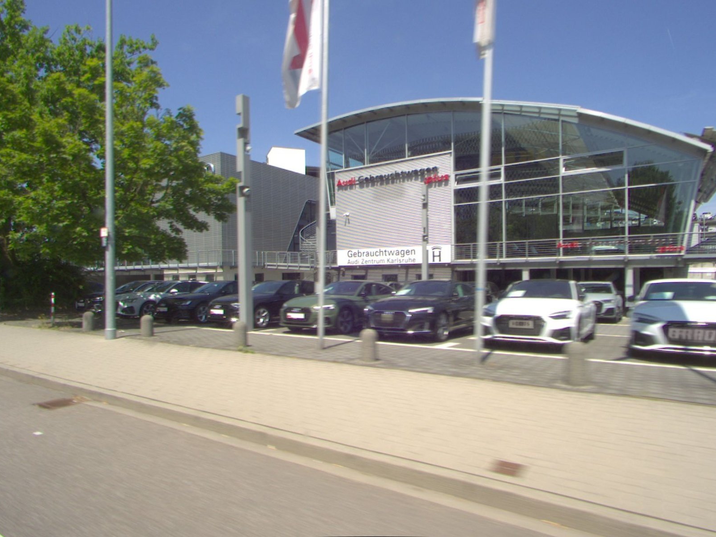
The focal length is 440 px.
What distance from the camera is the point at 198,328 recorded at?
12.4m

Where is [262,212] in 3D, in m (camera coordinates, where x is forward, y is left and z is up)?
(41.56, 8.95, 5.05)

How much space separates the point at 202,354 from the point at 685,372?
24.9ft

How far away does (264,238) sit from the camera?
41.9 meters

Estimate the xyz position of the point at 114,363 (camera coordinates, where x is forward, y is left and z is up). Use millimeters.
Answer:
(7373, 4021, -1518)

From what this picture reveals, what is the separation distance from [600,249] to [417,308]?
18.0 meters

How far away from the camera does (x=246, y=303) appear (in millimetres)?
11505

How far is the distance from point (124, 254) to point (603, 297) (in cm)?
1687

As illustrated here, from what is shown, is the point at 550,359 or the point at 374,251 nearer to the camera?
the point at 550,359

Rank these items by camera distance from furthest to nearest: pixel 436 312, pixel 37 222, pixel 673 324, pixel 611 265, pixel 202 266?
1. pixel 202 266
2. pixel 611 265
3. pixel 37 222
4. pixel 436 312
5. pixel 673 324

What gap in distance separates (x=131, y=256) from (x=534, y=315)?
34.5ft

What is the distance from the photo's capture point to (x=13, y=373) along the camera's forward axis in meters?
7.34

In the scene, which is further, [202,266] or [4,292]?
[202,266]

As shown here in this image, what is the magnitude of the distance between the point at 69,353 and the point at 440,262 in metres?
19.9

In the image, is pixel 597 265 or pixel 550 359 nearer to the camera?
pixel 550 359

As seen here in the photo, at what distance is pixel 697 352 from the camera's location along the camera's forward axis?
260 inches

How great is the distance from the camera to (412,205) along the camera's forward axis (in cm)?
2764

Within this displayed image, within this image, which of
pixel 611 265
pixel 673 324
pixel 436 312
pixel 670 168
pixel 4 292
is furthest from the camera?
pixel 670 168

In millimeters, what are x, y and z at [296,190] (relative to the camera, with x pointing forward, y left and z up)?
(45502, 6336, 7669)

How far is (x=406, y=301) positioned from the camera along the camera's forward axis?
31.1 feet

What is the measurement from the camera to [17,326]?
12.9 m

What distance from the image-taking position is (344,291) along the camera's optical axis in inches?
476

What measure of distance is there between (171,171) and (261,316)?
14.7ft
